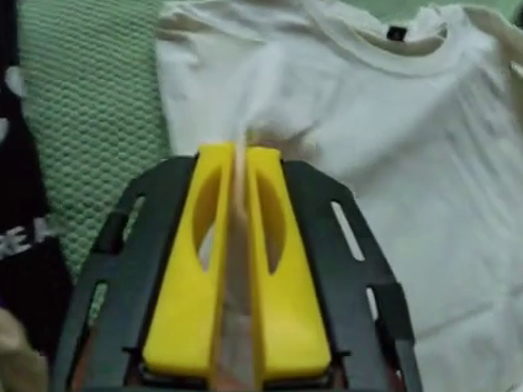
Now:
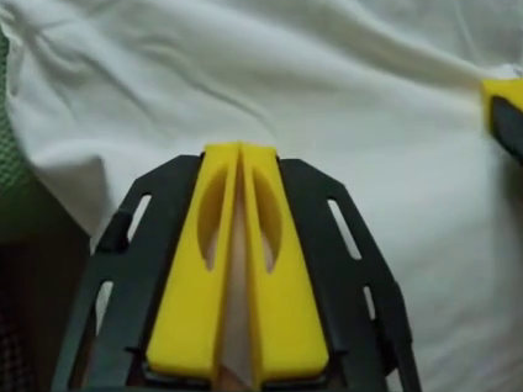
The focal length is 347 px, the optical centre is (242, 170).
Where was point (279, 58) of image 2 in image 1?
out of view
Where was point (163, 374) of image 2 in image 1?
on the gripper
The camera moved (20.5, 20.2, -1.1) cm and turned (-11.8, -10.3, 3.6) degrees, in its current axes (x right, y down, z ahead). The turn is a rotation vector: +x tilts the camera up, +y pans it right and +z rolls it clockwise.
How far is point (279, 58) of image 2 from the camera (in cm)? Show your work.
Match in image 1: out of view, so can't triangulate
Estimated depth: about 21.7 cm
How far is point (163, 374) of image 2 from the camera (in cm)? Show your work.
Match in image 1: it moves with the camera, so can't triangulate
Estimated depth: about 6.2 cm
